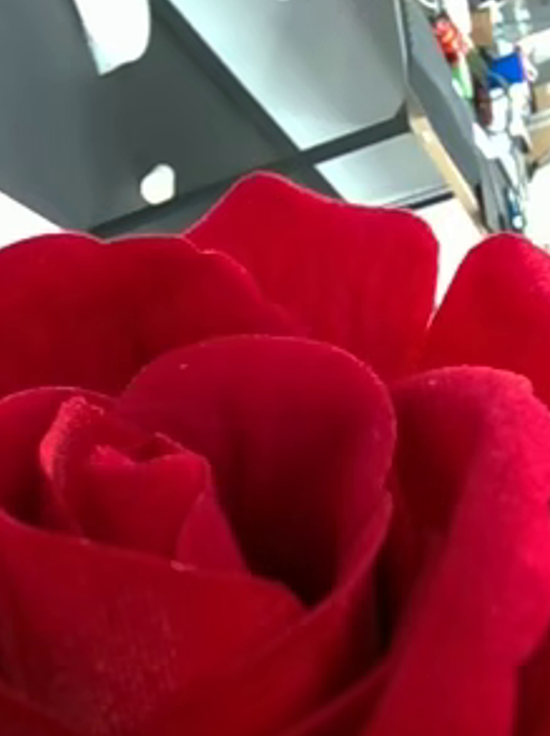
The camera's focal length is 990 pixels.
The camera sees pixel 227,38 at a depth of 2.75 m.
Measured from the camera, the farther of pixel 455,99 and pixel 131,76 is pixel 131,76.
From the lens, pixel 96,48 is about 2.28 m away.
